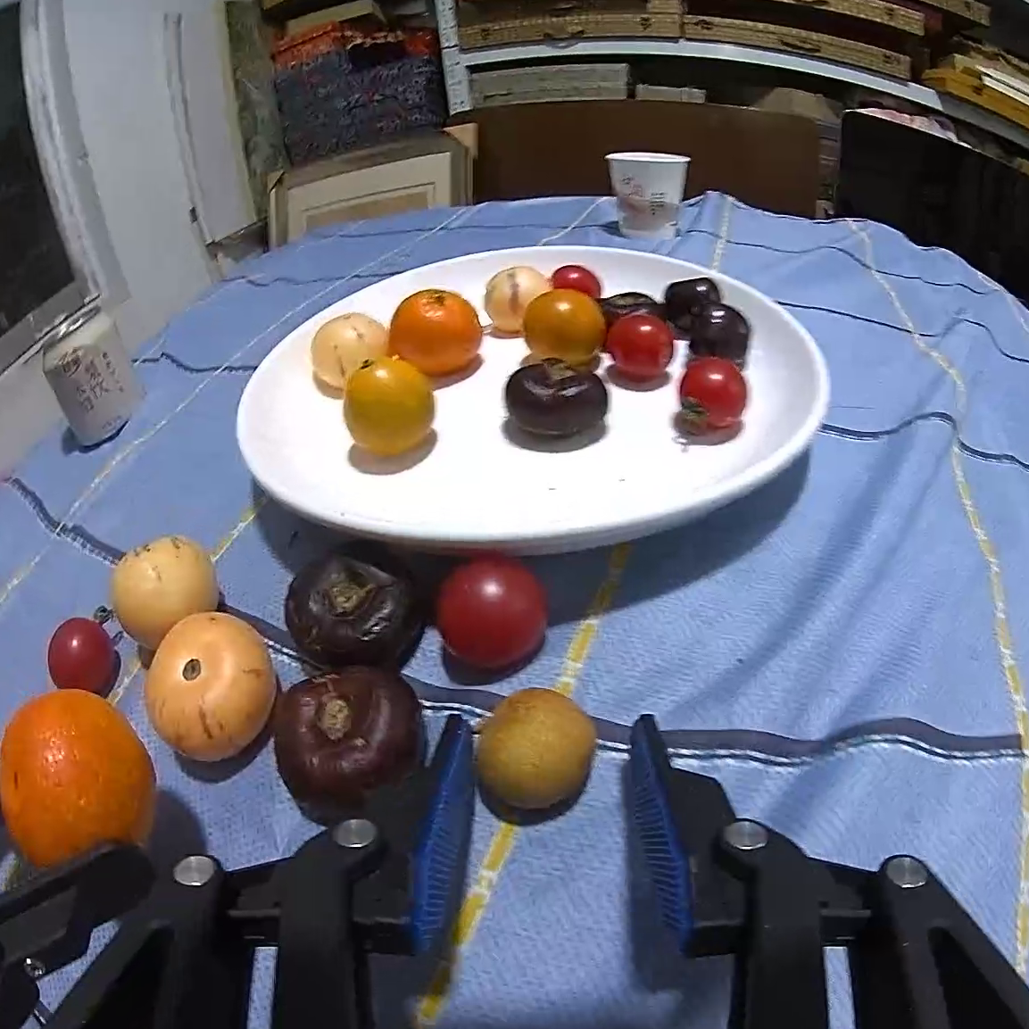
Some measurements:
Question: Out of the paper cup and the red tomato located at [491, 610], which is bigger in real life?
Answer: paper cup

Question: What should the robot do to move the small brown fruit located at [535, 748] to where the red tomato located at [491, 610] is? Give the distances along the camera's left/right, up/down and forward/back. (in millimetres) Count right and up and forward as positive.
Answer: -12, +29, +26

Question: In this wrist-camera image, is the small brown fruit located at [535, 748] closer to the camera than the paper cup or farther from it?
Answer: closer

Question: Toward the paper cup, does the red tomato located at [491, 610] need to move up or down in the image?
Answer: up

